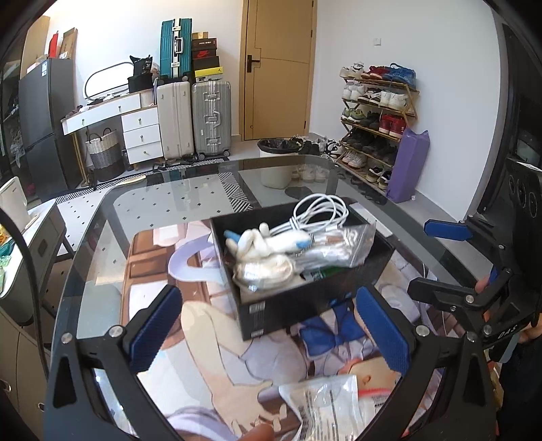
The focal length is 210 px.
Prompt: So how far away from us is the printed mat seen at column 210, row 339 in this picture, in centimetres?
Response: 18.4cm

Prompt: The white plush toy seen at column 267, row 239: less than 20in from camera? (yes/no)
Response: Yes

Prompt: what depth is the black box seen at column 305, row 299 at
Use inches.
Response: 6.9in

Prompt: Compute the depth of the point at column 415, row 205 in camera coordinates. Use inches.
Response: 52.9in

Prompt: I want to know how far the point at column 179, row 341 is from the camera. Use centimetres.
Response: 17.7cm

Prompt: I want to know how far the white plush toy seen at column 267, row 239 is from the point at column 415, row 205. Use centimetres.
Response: 160.4cm

